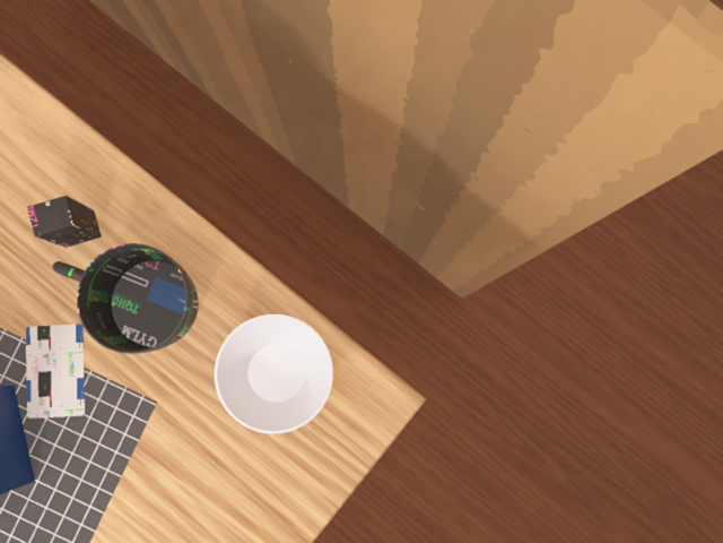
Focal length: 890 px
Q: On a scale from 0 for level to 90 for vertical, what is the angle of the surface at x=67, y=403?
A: 0 deg.
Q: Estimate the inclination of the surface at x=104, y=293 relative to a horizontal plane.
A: 84 deg.
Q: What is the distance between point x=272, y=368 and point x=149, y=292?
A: 5.4 inches.
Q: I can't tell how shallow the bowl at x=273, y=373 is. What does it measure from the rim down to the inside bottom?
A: 1.1 inches.
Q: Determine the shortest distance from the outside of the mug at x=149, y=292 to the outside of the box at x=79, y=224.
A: 0.8 inches.
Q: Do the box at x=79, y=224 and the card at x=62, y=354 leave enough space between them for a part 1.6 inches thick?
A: Yes.
